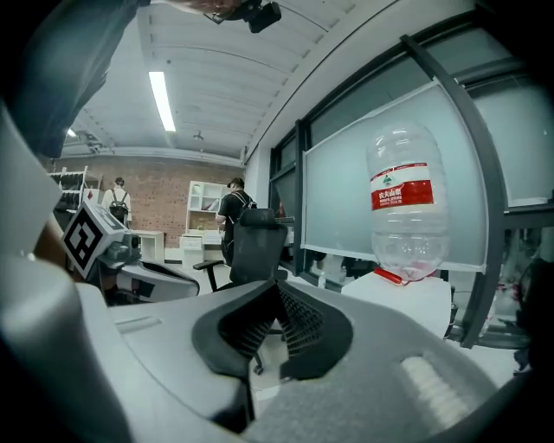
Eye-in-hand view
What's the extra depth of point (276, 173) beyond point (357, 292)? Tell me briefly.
About 187 cm.
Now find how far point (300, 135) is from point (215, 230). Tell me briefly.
Somewhere around 248 cm.
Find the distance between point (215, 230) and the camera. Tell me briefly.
Around 275 cm.
